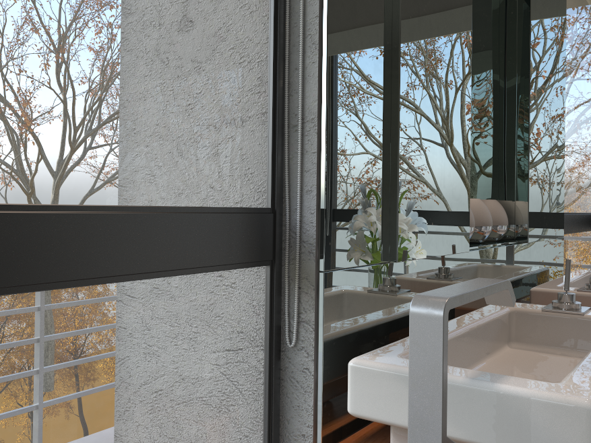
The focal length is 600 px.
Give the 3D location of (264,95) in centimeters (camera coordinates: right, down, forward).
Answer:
(-26, -105, 499)

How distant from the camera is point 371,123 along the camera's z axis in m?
1.07

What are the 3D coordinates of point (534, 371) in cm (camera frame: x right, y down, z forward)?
(47, 29, 117)

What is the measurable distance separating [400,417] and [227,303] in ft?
14.0

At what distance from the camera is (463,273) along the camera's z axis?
147 cm

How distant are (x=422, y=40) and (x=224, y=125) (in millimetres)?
4155

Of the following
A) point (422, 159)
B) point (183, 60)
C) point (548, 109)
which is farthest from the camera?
point (183, 60)

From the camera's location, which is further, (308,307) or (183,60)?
(183,60)

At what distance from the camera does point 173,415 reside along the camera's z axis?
449 centimetres

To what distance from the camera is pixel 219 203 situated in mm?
5090

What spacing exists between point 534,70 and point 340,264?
4.23 ft

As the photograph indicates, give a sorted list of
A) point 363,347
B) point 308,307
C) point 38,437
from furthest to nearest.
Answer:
point 38,437, point 363,347, point 308,307

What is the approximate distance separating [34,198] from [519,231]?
19.4 meters

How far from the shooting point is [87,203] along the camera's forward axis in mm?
2907

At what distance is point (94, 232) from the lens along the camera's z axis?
0.70m

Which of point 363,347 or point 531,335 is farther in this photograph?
point 531,335

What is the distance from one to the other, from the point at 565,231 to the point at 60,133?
238 cm

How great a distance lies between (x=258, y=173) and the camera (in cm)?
520

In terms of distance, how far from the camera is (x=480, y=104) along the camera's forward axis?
1.97 metres

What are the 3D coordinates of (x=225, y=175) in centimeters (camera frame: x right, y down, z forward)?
(-62, -41, 528)

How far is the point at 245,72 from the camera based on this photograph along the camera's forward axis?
5212mm

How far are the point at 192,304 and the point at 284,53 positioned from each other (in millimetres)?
4408

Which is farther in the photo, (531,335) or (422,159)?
(531,335)
